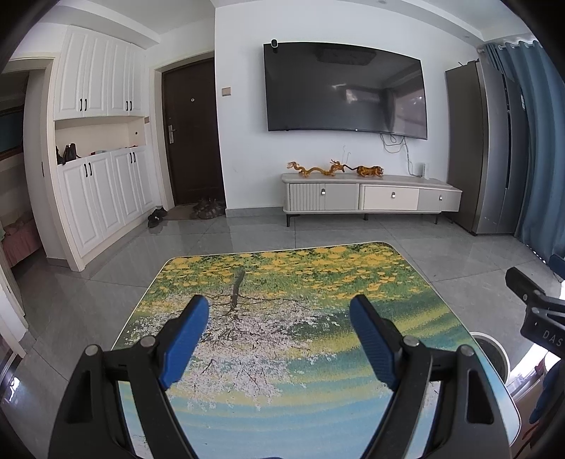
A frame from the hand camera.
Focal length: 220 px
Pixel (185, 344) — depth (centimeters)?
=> Approximately 7.7cm.
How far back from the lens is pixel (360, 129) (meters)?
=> Approximately 1.643m.
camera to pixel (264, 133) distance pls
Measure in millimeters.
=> Approximately 1764mm.
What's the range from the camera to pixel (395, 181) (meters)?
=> Approximately 1.625m.
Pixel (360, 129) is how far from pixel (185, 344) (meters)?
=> Approximately 2.004m.
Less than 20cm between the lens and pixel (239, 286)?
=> No.
